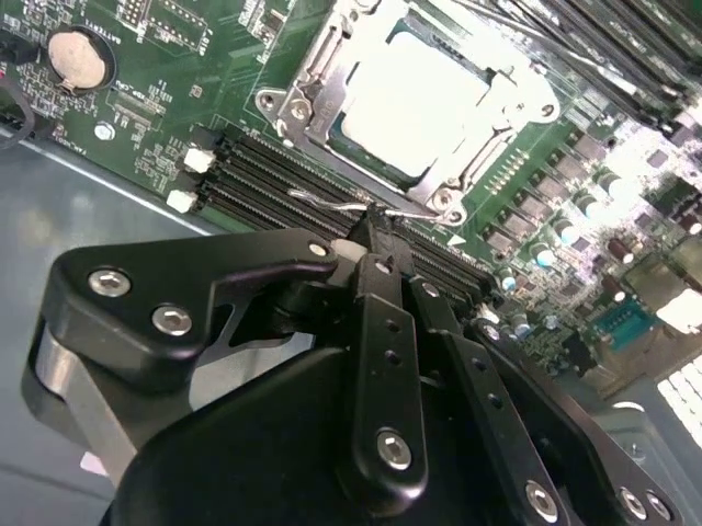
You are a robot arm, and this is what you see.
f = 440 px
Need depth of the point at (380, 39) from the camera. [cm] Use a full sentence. The point at (380, 39) is at a depth of 15.0 centimeters.
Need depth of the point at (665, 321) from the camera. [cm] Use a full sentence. The point at (665, 321) is at a depth of 20.6 centimeters.
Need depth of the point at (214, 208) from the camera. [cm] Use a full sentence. The point at (214, 208) is at a depth of 19.2 centimeters.
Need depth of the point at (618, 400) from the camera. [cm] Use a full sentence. The point at (618, 400) is at a depth of 21.1 centimeters.
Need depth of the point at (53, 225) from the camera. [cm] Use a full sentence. The point at (53, 225) is at a depth of 18.9 centimeters.
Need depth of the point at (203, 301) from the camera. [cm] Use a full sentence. The point at (203, 301) is at a depth of 7.7 centimeters.
